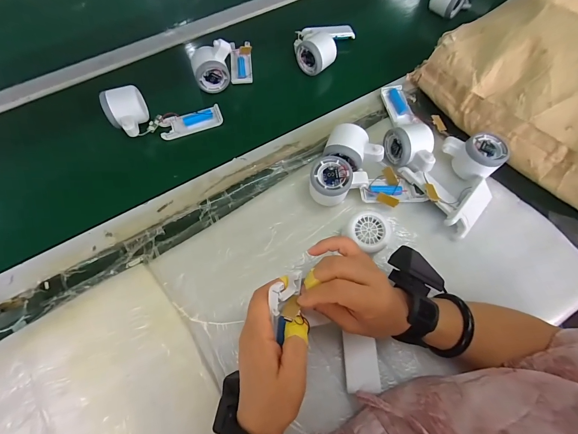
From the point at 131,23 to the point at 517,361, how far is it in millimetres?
907

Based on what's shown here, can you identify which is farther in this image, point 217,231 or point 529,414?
point 217,231

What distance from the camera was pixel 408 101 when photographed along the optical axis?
0.502 meters

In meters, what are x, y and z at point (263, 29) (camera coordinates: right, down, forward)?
(-0.057, -0.418, 0.623)

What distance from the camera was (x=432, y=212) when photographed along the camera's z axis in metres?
0.411

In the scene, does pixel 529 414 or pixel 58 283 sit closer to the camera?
pixel 529 414

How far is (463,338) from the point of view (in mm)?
303

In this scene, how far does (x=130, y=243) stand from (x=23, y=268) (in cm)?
14.2

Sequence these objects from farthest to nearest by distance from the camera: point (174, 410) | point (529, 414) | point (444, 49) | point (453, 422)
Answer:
1. point (444, 49)
2. point (174, 410)
3. point (453, 422)
4. point (529, 414)

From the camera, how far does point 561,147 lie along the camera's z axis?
39.3 cm

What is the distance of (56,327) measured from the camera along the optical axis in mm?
345

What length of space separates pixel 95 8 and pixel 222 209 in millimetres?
585

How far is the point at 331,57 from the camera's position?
1.673ft

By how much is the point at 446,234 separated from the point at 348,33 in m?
0.434

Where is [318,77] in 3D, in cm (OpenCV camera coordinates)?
(5.5, -26.5, 53.2)

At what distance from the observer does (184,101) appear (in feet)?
2.103

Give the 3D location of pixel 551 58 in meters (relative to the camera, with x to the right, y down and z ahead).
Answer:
(0.377, -0.227, 0.401)

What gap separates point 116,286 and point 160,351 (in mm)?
103

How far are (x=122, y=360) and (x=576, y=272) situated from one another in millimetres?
611

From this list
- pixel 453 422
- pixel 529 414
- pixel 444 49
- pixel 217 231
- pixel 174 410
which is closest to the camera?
pixel 529 414

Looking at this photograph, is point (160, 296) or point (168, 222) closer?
point (160, 296)

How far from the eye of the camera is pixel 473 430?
0.223 m

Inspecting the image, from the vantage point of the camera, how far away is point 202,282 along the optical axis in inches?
14.87
